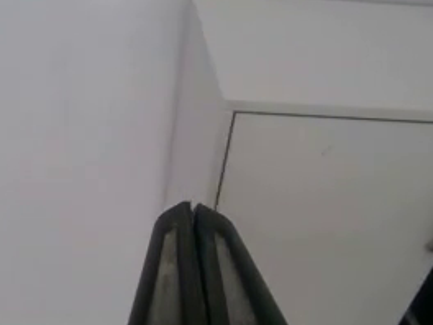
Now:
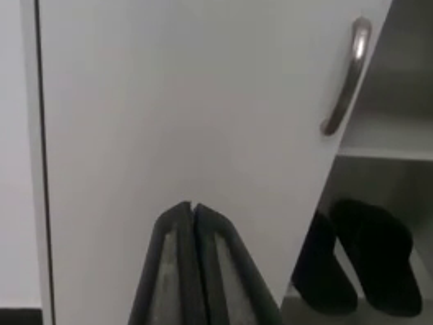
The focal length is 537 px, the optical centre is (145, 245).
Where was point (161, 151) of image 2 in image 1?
[302, 268]
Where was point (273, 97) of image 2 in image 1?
[397, 230]
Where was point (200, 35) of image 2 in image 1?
[350, 192]
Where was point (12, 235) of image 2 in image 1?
[111, 290]
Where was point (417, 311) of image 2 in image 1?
out of view
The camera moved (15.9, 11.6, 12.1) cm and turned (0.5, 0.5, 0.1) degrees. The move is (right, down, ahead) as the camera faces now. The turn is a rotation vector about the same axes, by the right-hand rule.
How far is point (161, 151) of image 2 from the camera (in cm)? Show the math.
Same point in image 1: (302, 268)
Lens distortion: small
Corrected for the turn = (302, 268) rotated by (-0.5, -0.5, -0.1) degrees = (297, 272)
Parallax in x = 297 − 161 = 136 px
Pixels from centre = 297 − 145 = 152 px
Depth = (focal length × move right − pixels from centre × move ahead) ÷ parallax = (537 × 15.9 − 152 × 12.1) ÷ 136 = (8538.3 − 1839.2) ÷ 136 = 6699.1 ÷ 136 = 49.3 cm
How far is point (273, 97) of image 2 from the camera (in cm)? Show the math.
Same point in image 1: (397, 230)
Lens distortion: small
Corrected for the turn = (397, 230) rotated by (-0.5, -0.5, -0.1) degrees = (391, 234)
Parallax in y = 234 − 97 = 137 px
Pixels from centre = 234 − 245 = -11 px
Depth = (focal length × move down − pixels from centre × move ahead) ÷ parallax = (537 × 11.6 − (-11) × 12.1) ÷ 137 = (6229.2 − (-133.1)) ÷ 137 = 6362.3 ÷ 137 = 46.4 cm
